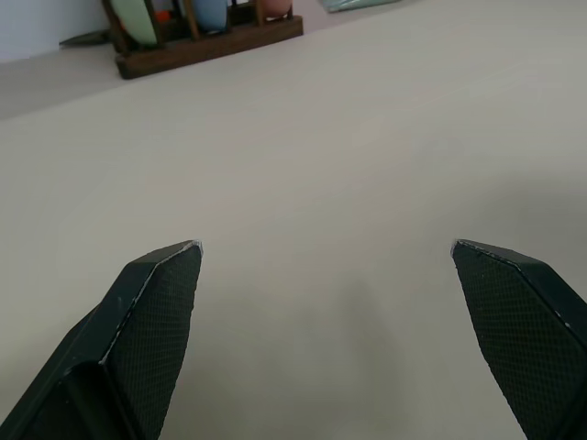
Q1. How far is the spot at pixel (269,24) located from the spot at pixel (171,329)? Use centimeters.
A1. 43.4

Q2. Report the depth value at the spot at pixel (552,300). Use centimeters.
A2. 6.6

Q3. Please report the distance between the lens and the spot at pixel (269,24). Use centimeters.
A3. 42.6

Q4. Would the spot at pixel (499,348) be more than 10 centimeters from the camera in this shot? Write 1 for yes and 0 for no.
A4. 0

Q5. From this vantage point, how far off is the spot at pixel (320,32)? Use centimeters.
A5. 44.7

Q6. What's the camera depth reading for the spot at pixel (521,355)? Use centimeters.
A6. 7.2

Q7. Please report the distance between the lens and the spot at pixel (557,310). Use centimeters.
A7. 6.4

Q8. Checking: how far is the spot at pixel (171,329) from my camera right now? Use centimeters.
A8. 7.7

